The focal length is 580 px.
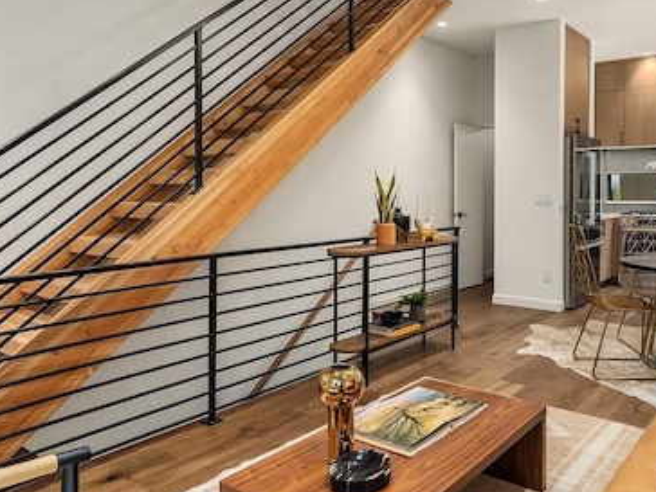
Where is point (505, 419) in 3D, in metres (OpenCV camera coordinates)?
(0.66, 0.64, 2.13)

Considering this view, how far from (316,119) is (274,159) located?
44cm

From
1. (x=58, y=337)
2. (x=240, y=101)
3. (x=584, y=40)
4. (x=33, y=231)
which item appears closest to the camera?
(x=58, y=337)

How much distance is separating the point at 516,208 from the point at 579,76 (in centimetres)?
157

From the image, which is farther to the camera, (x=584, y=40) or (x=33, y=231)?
(x=584, y=40)

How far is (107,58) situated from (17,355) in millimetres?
1955

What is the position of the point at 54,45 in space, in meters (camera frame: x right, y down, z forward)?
(-1.55, -1.16, 3.51)

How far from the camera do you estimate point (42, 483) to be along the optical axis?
106 inches

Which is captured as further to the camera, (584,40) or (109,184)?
(584,40)

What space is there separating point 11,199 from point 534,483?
3032 mm

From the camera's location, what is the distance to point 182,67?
4.10 meters

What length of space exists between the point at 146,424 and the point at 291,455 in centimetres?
260

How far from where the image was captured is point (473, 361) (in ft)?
13.5

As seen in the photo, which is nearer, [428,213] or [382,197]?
[382,197]

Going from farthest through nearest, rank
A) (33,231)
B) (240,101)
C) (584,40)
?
(584,40) → (240,101) → (33,231)

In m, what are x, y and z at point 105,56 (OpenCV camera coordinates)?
(-1.35, -1.17, 3.72)

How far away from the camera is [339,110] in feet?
12.6

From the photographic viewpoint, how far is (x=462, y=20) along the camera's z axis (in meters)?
5.59

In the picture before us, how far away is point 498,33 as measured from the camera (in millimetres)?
5811

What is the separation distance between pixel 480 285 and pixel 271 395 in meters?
4.18

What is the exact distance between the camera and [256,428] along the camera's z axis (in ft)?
10.5

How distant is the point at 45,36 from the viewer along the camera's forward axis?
3.47 metres

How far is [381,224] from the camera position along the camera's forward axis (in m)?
3.96
